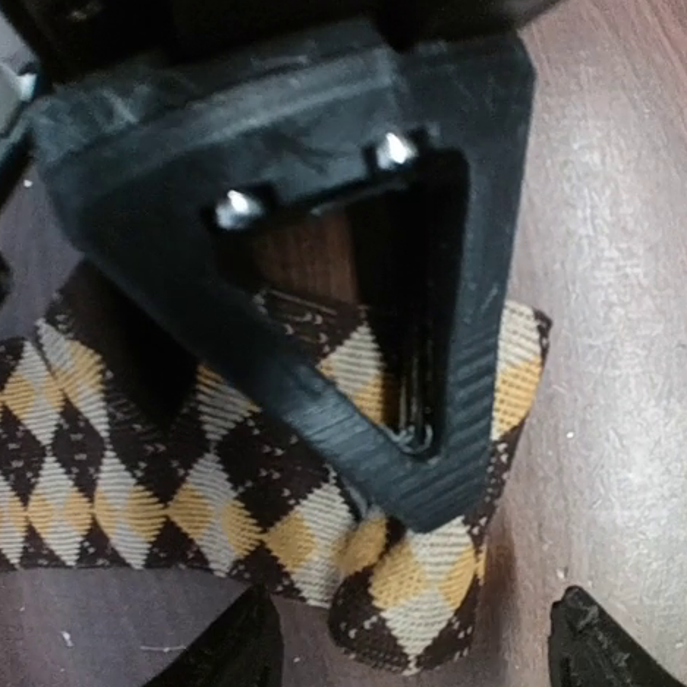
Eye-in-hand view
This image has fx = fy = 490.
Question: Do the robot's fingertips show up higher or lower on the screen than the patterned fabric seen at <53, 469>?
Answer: Lower.

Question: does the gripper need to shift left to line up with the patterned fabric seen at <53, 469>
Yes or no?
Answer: Yes.

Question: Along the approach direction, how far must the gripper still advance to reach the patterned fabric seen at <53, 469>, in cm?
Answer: About 3.4 centimeters.

